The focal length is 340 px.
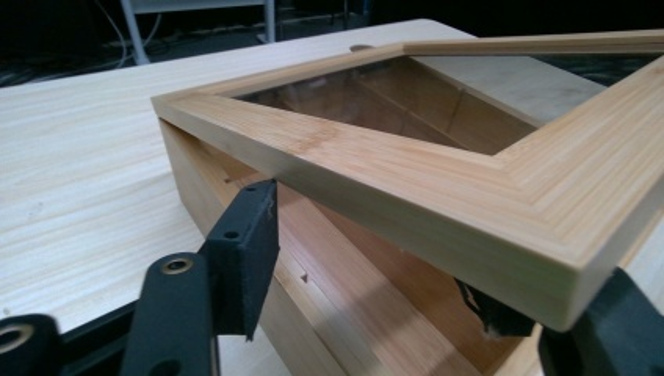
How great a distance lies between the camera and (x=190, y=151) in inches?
7.52

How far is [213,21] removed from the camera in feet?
7.303

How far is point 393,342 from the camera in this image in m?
0.191

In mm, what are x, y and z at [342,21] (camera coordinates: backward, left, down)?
(-2704, -80, -1334)

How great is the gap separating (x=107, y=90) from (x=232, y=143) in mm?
339

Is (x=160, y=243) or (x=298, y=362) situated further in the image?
(x=160, y=243)

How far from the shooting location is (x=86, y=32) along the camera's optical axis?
1551 mm

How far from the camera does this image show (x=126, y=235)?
9.20 inches

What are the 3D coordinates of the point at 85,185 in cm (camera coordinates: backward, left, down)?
(-26.6, 19.5, -0.2)

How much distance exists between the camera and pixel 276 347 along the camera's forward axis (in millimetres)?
180

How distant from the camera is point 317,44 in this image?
53.8cm

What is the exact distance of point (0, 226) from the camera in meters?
0.231

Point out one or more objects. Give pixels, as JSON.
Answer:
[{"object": "lid", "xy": [437, 195]}]

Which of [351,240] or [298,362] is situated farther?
[351,240]

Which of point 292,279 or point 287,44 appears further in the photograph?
point 287,44

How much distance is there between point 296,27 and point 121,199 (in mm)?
2538

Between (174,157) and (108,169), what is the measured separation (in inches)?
4.19

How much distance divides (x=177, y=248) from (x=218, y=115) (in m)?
0.117
